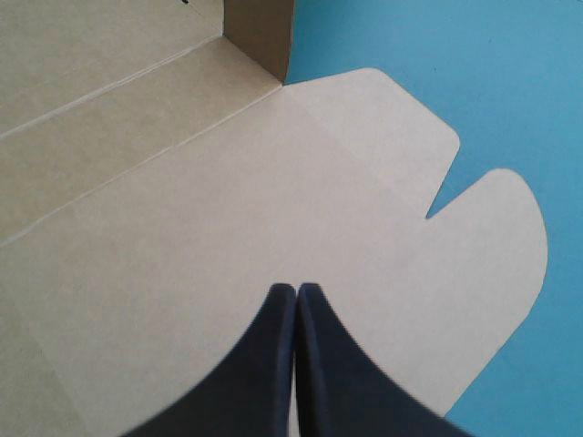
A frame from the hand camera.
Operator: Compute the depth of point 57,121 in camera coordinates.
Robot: Somewhere near 38.7cm.
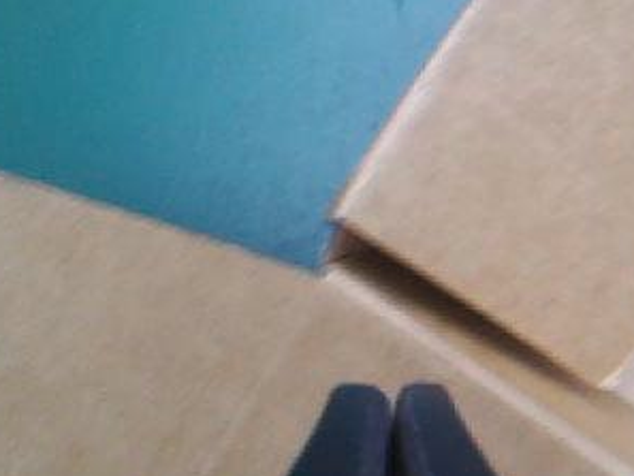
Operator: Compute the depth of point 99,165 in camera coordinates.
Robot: Somewhere near 33.0cm.
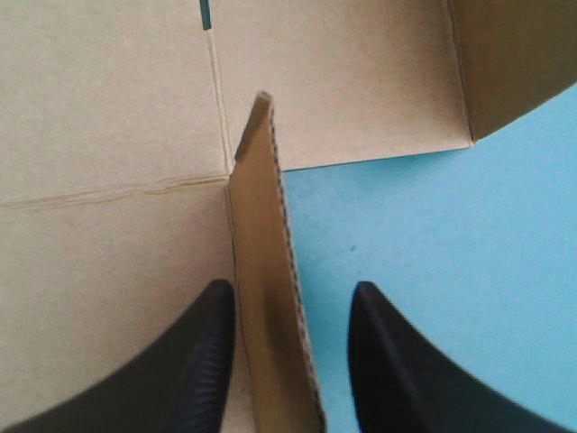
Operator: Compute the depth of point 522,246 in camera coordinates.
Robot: Somewhere near 18.3cm.
